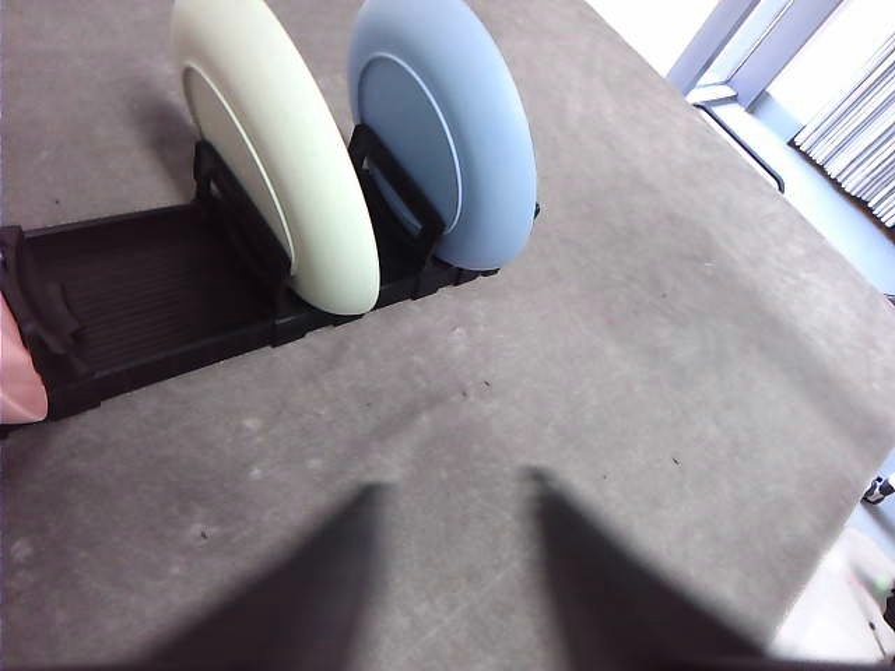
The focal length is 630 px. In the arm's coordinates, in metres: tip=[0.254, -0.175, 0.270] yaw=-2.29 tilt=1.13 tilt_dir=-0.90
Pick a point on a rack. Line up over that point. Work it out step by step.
Rack: at (153, 292)
Where the gripper would land: below the image
Offset right in the image ≈ -0.120 m
Offset up in the image ≈ 0.224 m
Image right, in the arm's axes = (cos(yaw), sin(yaw)) = (cos(-2.29), sin(-2.29)) = (-0.659, -0.752)
Image up, in the arm's axes = (-sin(yaw), cos(yaw)) = (0.752, -0.659)
Move = offset right × image right + offset up × image up = -0.120 × (-0.659, -0.752) + 0.224 × (0.752, -0.659) = (0.248, -0.057) m
Target = tip + move = (0.254, -0.175) + (0.248, -0.057) = (0.502, -0.232) m
Distance to move = √(0.248² + (-0.057)²) = 0.254 m
Lined up before moving (within 0.02 m)? 0.254 ≥ 0.02, so no
